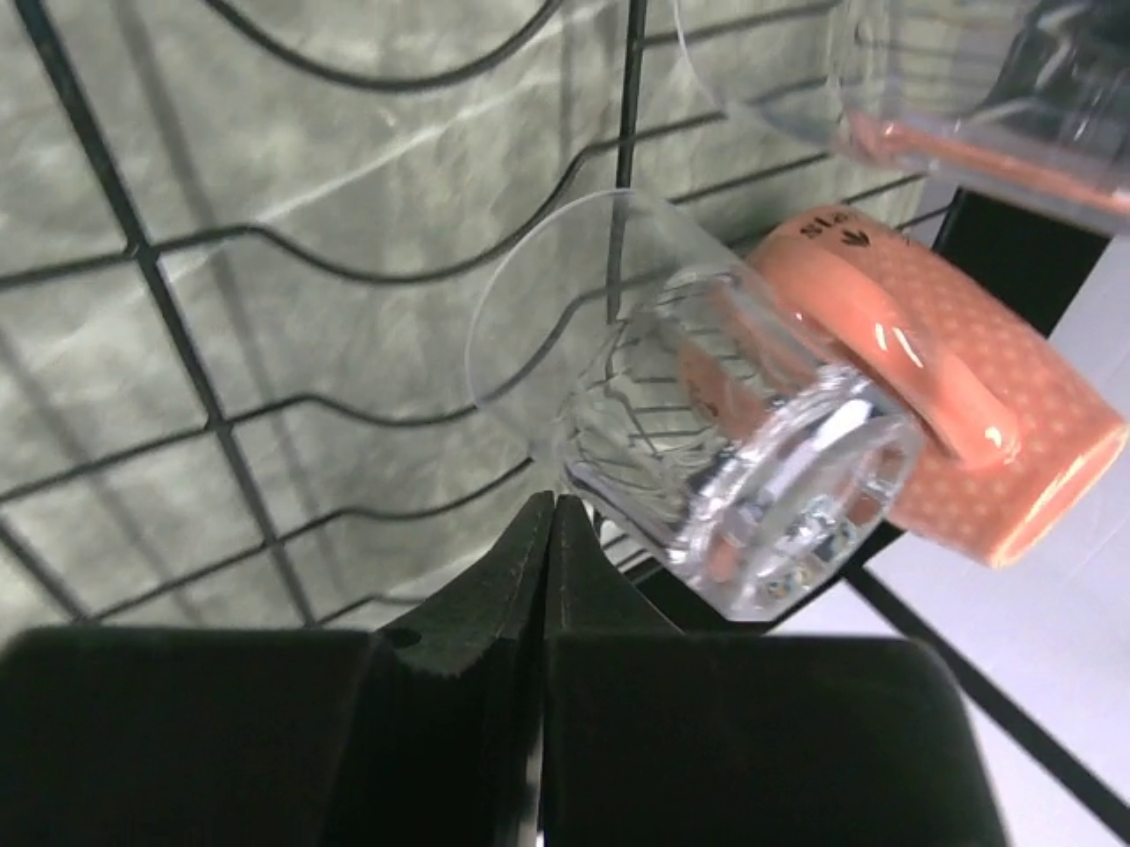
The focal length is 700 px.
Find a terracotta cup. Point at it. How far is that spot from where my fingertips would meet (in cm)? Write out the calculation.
Where the fingertips would meet: pixel (553, 506), depth ≈ 14.9 cm
Terracotta cup: pixel (1021, 436), depth ≈ 14.2 cm
Ahead = object depth - fingertip depth = 14.2 - 14.9 = -0.7 cm
Right of the fingertips ≈ 9.7 cm
Down from the fingertips ≈ -1.5 cm
Total distance = √(ahead² + right² + down²) = √((-0.7)² + 9.7² + (-1.5)²) = 9.8 cm
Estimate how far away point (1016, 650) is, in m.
0.341
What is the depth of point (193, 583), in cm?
17.3
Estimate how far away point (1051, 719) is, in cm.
34.2
